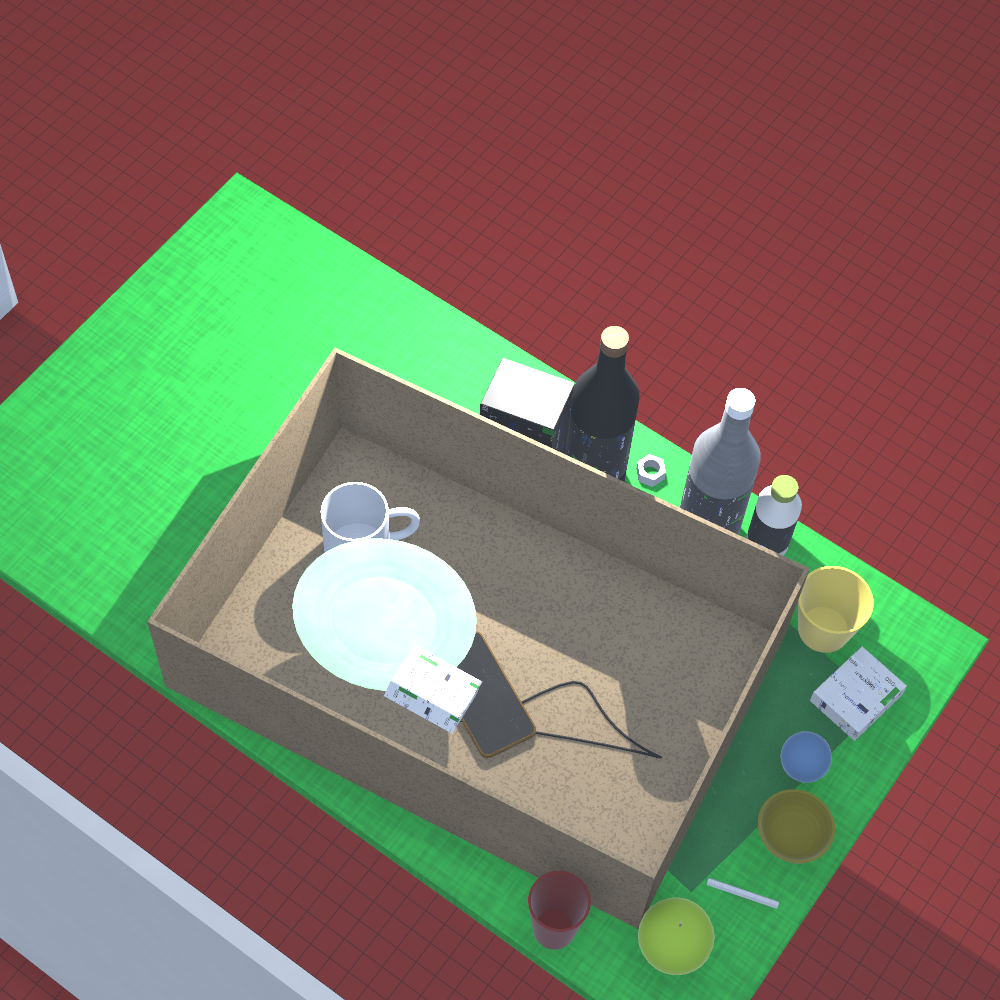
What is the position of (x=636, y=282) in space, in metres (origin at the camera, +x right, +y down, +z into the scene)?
(0.237, -0.378, 3.444)

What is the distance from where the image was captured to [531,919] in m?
2.08

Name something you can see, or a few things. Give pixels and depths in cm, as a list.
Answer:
- box [858,693]: 226.0 cm
- phone [493,704]: 225.2 cm

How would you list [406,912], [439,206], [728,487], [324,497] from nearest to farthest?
1. [728,487]
2. [324,497]
3. [406,912]
4. [439,206]

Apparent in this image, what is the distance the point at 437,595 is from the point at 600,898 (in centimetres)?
38.1

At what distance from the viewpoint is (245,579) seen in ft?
7.65

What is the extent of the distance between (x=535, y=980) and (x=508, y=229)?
133.4 cm

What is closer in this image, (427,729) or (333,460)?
(427,729)

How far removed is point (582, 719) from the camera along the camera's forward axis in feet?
7.41

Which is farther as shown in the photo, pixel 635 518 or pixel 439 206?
pixel 439 206

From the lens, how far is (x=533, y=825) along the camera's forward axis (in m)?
2.04

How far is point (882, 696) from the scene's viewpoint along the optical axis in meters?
2.26

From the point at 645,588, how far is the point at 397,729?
342 mm

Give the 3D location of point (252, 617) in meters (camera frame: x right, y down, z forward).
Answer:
(-0.288, 0.137, 2.307)

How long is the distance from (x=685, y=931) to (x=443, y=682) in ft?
1.19

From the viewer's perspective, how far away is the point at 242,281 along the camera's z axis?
100.14 inches

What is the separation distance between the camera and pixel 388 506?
2.38 meters

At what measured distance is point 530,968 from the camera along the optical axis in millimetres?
2849
